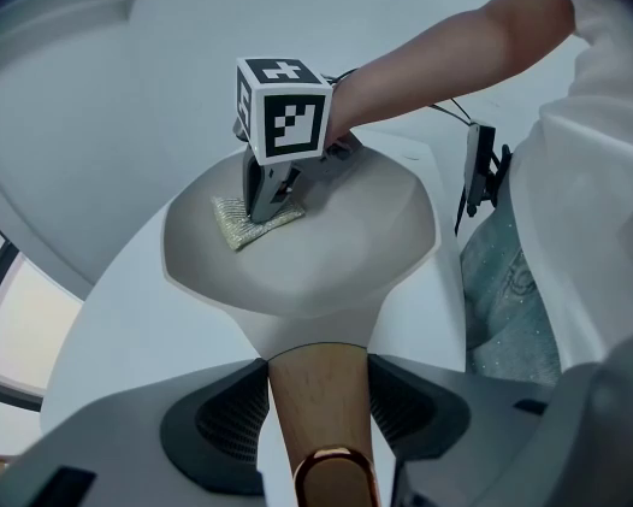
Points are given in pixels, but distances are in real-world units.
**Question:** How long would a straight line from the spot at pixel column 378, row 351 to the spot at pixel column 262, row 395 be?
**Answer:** 139 mm.

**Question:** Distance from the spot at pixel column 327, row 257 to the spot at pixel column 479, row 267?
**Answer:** 197 mm.

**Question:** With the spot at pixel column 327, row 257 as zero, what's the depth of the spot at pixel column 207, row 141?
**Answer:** 554 mm.

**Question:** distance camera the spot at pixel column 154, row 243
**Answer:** 300 mm.

